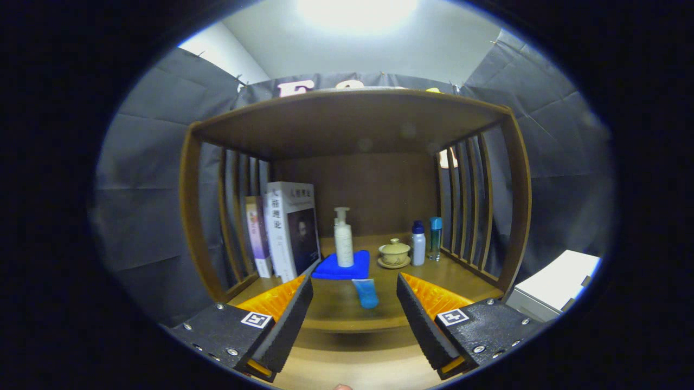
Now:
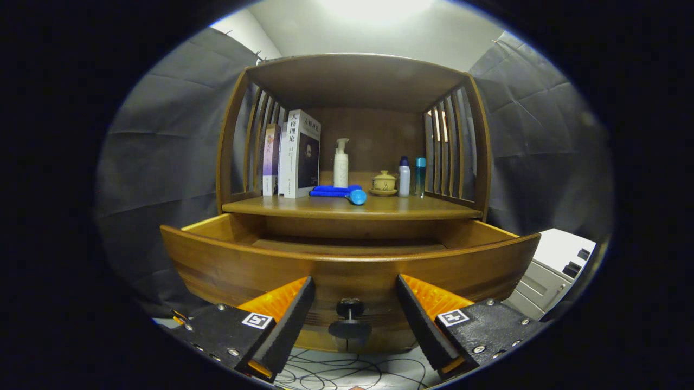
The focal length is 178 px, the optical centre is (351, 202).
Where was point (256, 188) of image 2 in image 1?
[250, 273]
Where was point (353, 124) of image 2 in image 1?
[352, 176]
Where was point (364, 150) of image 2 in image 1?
[369, 208]
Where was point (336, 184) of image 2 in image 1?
[340, 261]
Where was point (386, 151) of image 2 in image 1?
[395, 206]
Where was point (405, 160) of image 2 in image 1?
[419, 227]
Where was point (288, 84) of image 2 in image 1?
[259, 140]
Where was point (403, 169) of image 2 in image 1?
[417, 238]
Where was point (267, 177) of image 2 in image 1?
[260, 261]
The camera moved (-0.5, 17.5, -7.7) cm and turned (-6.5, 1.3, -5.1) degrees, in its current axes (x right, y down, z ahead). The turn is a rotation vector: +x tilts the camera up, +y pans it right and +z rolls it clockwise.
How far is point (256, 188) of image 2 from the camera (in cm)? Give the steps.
In image 1: (250, 273)
Lens distortion: too large to triangulate
Depth ≈ 42.3 cm
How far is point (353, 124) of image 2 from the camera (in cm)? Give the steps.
In image 1: (352, 176)
Lens distortion: too large to triangulate
Depth ≈ 58.0 cm
